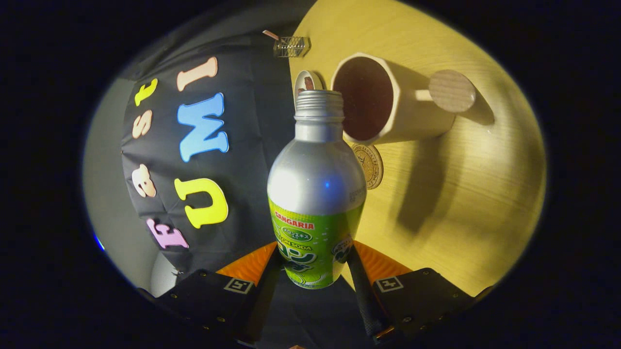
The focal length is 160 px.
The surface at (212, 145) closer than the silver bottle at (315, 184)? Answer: No.
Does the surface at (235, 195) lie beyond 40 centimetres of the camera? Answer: Yes.
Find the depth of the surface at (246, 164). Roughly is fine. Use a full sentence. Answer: The estimated depth of the surface at (246, 164) from the camera is 69 centimetres.
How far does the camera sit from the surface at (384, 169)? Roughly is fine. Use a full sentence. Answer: From where the picture was taken, the surface at (384, 169) is about 22 centimetres away.
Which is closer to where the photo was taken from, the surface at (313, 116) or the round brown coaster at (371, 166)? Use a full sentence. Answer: Out of the surface at (313, 116) and the round brown coaster at (371, 166), closest to the camera is the surface at (313, 116).
